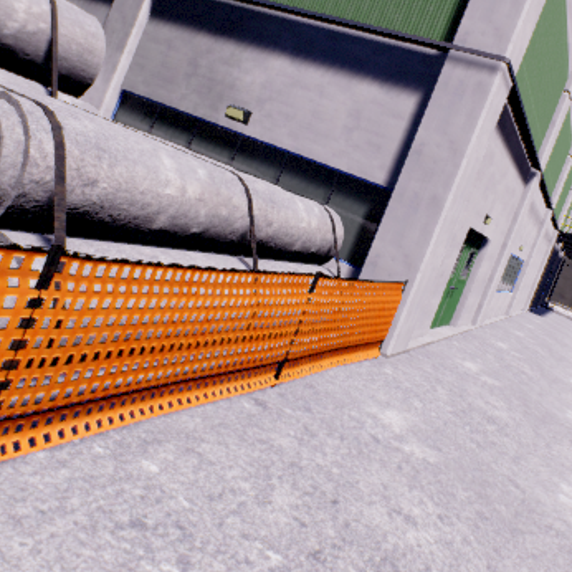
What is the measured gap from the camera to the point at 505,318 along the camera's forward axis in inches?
832

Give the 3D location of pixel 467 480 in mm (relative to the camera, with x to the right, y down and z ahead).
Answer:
(1912, 1989, 5647)

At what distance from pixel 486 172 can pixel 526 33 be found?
296cm

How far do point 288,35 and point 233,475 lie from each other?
8429 mm

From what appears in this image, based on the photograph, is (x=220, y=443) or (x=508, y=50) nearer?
(x=220, y=443)

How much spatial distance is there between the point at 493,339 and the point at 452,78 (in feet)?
29.2

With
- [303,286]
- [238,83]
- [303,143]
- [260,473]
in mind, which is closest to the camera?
[260,473]

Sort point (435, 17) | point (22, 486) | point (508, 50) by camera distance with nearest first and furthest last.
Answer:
point (22, 486)
point (508, 50)
point (435, 17)

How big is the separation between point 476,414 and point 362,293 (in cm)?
270

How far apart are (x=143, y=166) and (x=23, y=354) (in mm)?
2259

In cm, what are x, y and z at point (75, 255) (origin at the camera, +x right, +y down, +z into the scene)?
(-113, -19, 311)

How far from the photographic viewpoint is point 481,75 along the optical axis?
25.3 ft

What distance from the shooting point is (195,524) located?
3.45m

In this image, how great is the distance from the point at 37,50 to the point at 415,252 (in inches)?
305

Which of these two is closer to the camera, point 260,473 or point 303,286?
point 260,473

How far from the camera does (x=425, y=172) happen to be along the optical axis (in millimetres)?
8183

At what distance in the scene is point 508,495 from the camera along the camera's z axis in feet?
19.4

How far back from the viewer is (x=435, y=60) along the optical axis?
8311 millimetres

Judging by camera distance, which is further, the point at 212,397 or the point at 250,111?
the point at 250,111

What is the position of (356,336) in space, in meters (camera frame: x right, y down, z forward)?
(0.97, 0.64, 7.20)

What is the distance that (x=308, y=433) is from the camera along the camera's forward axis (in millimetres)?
5053

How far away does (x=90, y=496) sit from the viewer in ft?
11.1

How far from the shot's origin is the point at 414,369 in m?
8.47
